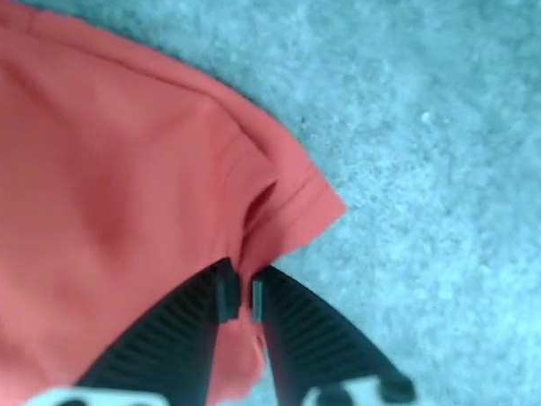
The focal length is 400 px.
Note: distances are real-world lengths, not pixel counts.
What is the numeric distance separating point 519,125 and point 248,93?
8.0cm

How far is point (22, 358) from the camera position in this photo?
0.468ft

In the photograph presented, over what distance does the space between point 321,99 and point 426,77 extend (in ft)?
0.10

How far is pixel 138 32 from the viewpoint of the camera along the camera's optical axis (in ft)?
0.36

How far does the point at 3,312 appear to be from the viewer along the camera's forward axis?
0.448 ft

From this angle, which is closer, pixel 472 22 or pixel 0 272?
pixel 472 22

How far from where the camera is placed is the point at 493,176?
12.7 cm

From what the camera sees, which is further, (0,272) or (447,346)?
(447,346)

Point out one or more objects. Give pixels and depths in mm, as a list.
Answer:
- red shirt (116,165): 122 mm

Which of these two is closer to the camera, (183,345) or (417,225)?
(183,345)

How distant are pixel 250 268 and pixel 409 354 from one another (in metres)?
0.08

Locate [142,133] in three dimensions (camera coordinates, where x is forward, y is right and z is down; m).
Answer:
(0.117, -0.037, -0.020)

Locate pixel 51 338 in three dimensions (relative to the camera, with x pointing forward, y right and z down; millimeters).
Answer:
(142, -77, 48)

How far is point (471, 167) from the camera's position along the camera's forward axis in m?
0.13

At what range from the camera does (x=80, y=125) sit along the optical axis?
0.384 feet

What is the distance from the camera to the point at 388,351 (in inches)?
6.27

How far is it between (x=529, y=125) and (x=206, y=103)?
3.73 inches

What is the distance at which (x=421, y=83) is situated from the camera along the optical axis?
11.4cm
